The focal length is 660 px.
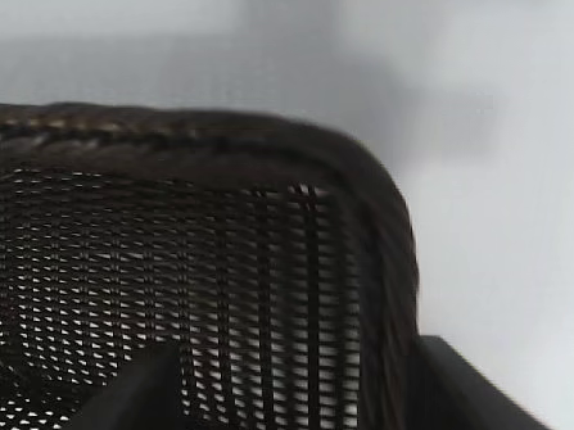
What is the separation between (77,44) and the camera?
1.218 ft

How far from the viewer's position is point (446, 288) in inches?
12.02

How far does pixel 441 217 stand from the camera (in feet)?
0.994

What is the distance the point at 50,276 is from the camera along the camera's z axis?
1.133ft

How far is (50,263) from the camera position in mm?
347

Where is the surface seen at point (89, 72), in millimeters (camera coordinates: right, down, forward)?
(-110, -80, 368)

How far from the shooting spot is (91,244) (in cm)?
33.7

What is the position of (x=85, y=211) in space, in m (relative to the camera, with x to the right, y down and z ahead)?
(-0.104, -0.002, 0.338)

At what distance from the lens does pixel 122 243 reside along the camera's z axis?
1.081 feet

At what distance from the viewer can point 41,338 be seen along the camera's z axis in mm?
353

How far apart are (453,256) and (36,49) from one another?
0.860 ft

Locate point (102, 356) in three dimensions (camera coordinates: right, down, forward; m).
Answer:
(-0.096, 0.073, 0.341)

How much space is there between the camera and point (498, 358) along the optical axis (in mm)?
298
